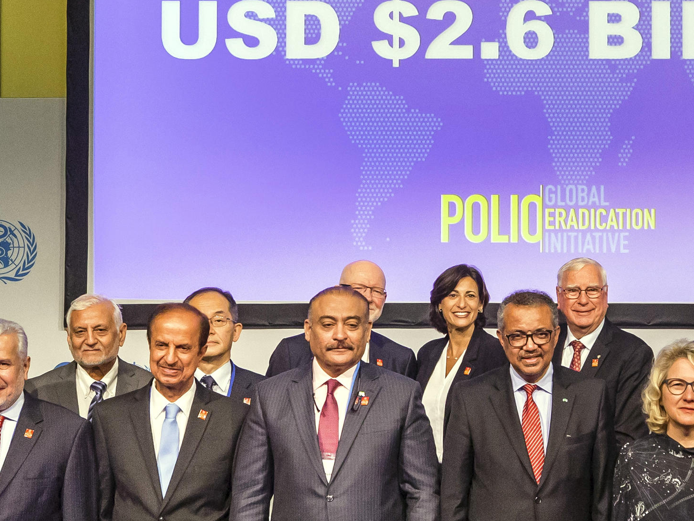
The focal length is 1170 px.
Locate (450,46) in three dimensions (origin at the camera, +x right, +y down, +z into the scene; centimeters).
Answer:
(47, -95, 530)

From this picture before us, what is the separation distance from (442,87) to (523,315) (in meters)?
2.24

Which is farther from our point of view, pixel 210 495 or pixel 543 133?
pixel 543 133

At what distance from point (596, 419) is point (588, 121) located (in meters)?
2.26

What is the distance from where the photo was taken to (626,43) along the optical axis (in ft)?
16.8

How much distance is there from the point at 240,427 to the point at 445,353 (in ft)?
3.43

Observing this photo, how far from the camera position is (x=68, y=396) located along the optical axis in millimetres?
4112

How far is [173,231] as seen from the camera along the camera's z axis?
5494 mm

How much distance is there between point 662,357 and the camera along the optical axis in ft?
9.38

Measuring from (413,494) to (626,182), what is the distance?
232cm

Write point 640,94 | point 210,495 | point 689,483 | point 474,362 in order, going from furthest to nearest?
point 640,94
point 474,362
point 210,495
point 689,483

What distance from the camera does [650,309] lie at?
500 cm

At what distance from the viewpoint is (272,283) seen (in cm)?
538

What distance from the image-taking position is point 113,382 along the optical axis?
4080 mm

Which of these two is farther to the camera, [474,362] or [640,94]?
[640,94]

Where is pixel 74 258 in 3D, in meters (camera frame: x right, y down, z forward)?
(-1.18, 0.00, 5.56)

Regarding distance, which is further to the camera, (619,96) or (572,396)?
(619,96)

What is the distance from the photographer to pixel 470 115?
17.2 feet

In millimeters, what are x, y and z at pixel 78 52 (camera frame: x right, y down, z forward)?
(-1154, -910, 5616)

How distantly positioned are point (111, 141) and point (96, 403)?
7.37 feet

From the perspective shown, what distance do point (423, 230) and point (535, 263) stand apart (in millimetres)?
520

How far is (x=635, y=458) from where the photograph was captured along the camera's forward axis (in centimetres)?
288

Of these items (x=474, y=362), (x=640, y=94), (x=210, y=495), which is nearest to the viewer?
(x=210, y=495)
